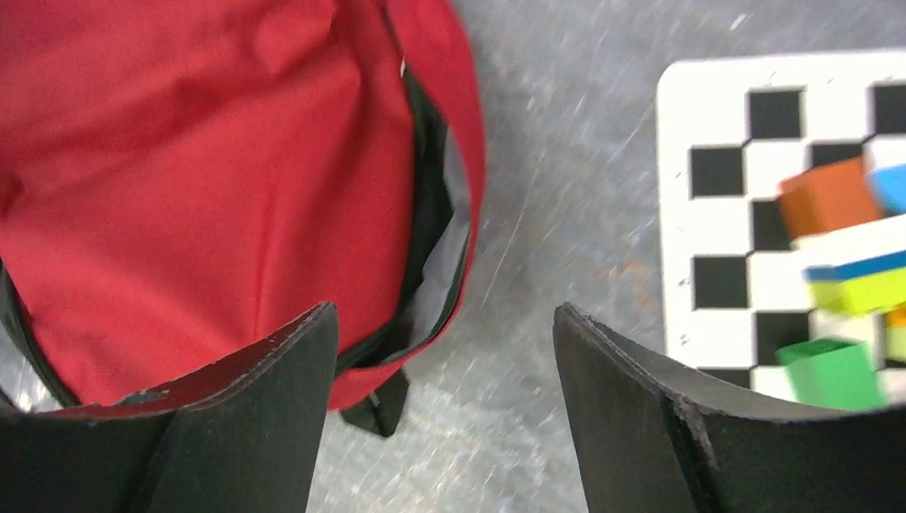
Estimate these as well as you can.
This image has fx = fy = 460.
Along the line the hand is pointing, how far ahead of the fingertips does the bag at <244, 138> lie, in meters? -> ~0.137 meters
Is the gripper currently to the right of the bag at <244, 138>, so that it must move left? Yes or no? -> Yes
